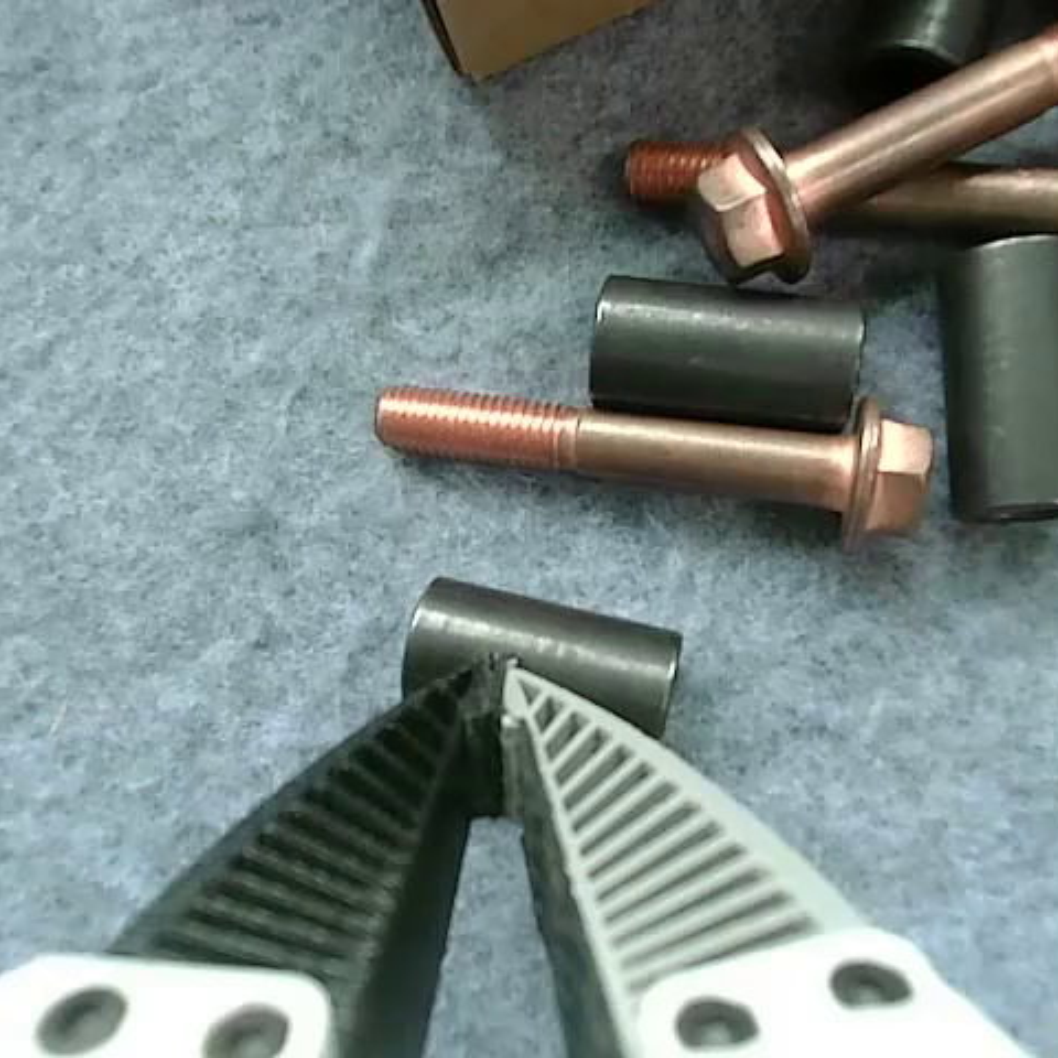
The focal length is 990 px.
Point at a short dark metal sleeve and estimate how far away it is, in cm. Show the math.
Location: (1023, 430)
Edges: (1007, 238), (1029, 519)
Span in the image = sqrt((1029 - 1007)^2 + (519 - 238)^2) = 282 px
Physical span: about 3.5 cm
Depth = focal length * physical span / span in the image = 990 * 3.5 / 282 = 12.3 cm
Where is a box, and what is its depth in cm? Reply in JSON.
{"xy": [488, 34], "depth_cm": 14.3}
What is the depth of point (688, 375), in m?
0.129
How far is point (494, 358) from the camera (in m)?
0.148
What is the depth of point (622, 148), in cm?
14.9
